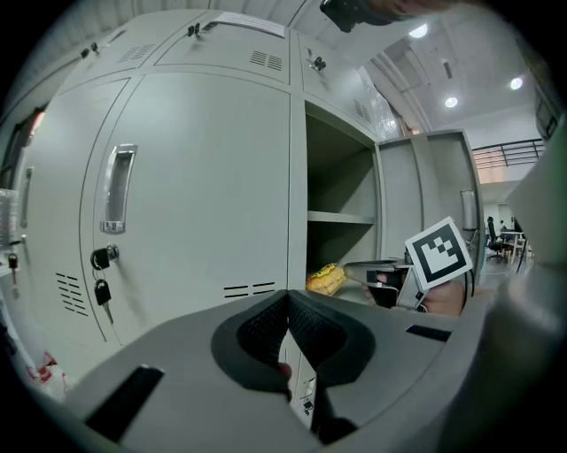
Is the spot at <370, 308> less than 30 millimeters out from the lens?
no

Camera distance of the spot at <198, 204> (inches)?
5.3 inches

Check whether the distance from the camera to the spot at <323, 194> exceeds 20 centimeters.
yes

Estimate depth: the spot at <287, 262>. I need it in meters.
0.180 meters

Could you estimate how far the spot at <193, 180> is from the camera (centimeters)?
13.0 centimeters

